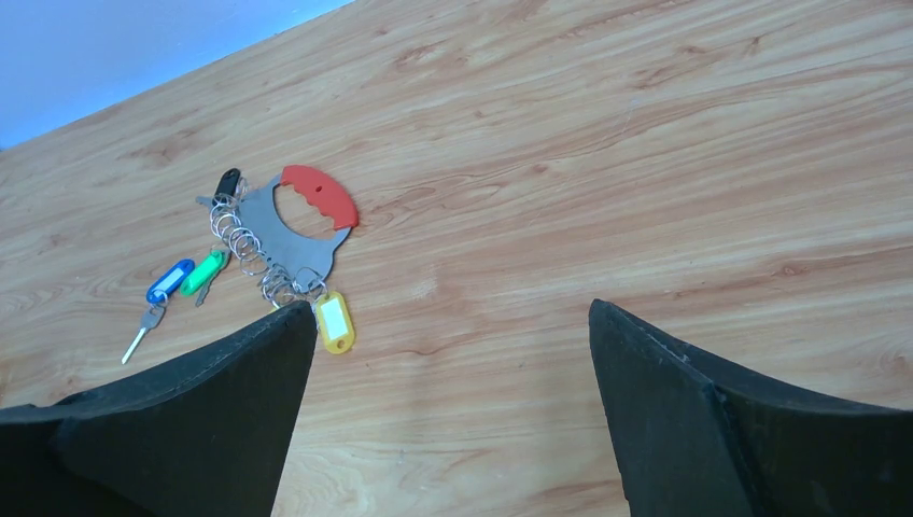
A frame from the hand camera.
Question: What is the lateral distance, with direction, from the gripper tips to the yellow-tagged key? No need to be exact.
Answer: 7 centimeters left.

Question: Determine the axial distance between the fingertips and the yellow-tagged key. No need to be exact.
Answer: The yellow-tagged key: 8 centimeters.

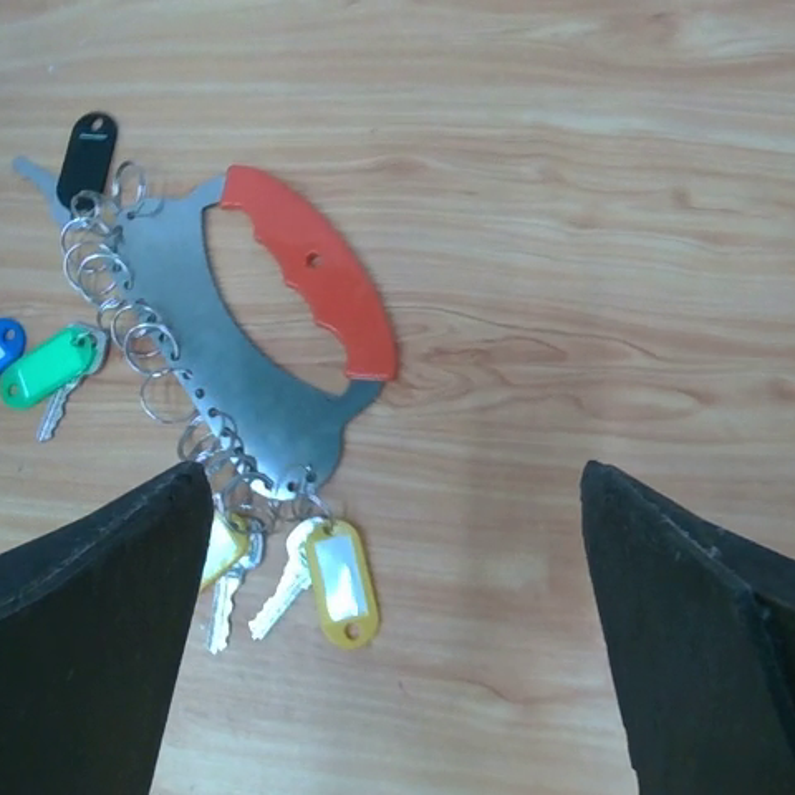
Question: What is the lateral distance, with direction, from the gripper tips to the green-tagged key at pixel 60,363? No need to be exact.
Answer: 14 centimeters left.

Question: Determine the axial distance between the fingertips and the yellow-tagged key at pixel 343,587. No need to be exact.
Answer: The yellow-tagged key at pixel 343,587: 3 centimeters.

